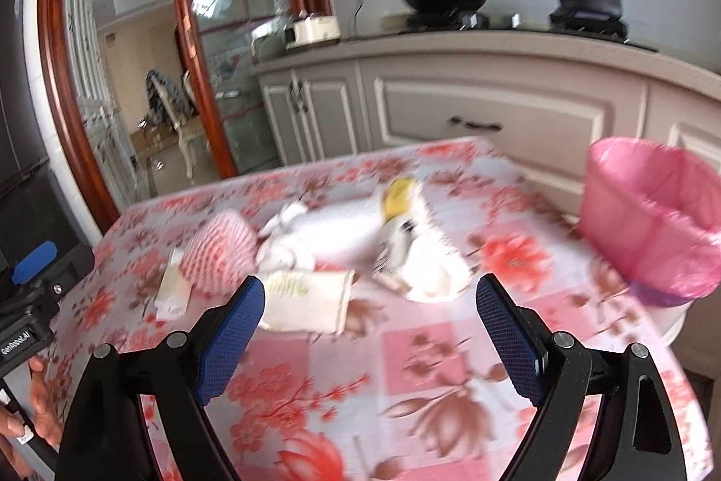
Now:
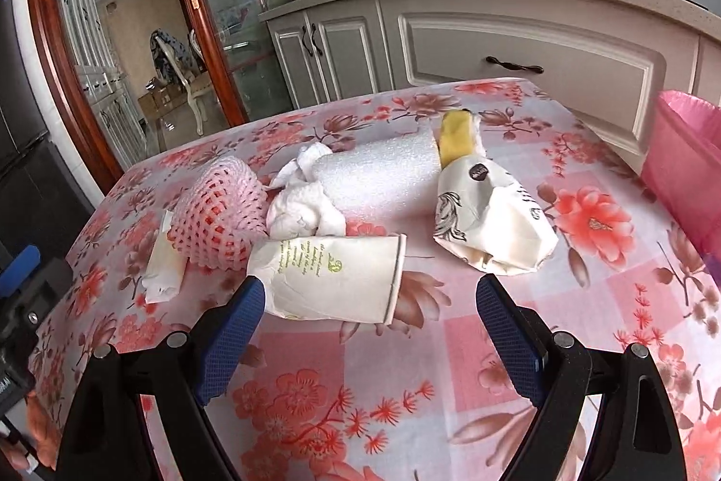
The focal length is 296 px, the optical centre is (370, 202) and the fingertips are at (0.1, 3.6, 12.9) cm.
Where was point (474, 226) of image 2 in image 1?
[398, 267]
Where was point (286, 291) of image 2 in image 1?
[269, 309]
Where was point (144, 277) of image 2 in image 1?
[155, 299]
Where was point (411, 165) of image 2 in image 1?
[363, 221]
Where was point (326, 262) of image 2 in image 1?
[296, 289]
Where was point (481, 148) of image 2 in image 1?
[420, 207]
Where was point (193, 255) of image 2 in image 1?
[200, 283]
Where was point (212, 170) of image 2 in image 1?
[217, 219]
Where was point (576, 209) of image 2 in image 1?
[499, 251]
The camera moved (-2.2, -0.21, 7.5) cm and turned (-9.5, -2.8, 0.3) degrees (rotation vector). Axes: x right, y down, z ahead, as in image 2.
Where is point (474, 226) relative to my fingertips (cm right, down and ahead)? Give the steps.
In image 1: (398, 267)
Lens distortion: small
Without the rotation = (398, 267) rotated by (9.5, 2.8, -0.3) degrees = (412, 217)
Shift in x = 412 − 474 = -62 px
Pixels from centre = 412 − 370 = 42 px
Depth = (focal length × move right − pixels from centre × move ahead) ÷ shift = (296 × (-2.2) − 42 × 7.5) ÷ (-62) = (-651.2 − 315) ÷ (-62) = -966.2 ÷ (-62) = 15.6 cm
Right of the camera ≈ 5.7 cm
Down from the camera ≈ 1.4 cm
From the fingertips = (right, down, depth) − fingertips = (5.7, 1.4, 15.6) − (0.1, 3.6, 12.9) = (5.6, -2.2, 2.7) cm
If I closed now, would that point be between the fingertips? no
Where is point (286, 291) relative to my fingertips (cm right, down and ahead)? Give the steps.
In image 1: (269, 309)
Lens distortion: too large to triangulate
Depth by eye ≈ 15.6 cm
Right of the camera ≈ -4.7 cm
Down from the camera ≈ 5.0 cm
From the fingertips = (right, down, depth) − fingertips = (-4.7, 5.0, 15.6) − (0.1, 3.6, 12.9) = (-4.8, 1.4, 2.7) cm
If I closed now, would that point be between the fingertips? no
